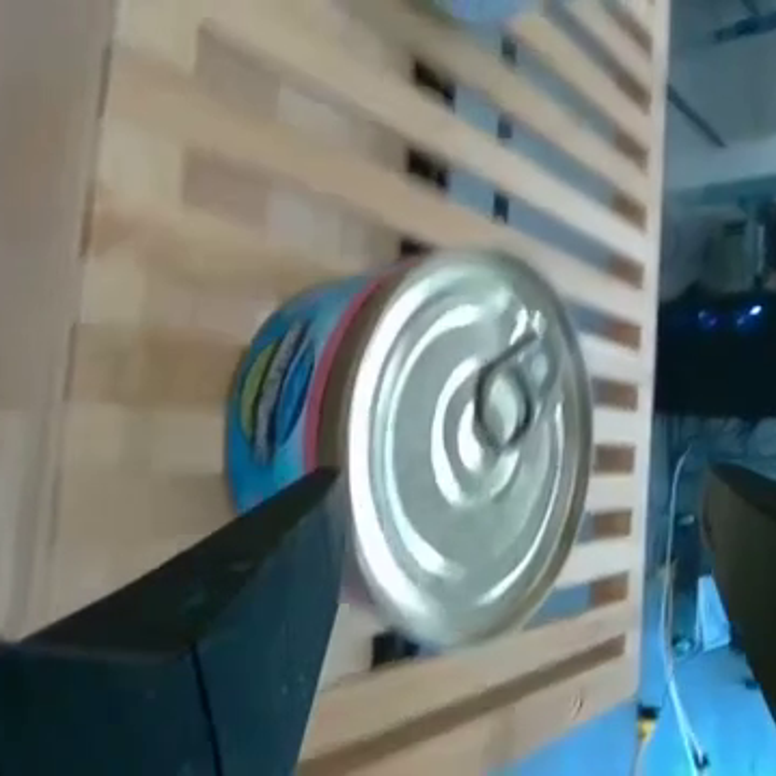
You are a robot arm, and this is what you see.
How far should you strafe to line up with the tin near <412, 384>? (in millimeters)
18mm to the left
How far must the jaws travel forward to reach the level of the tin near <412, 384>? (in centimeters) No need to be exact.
about 3cm
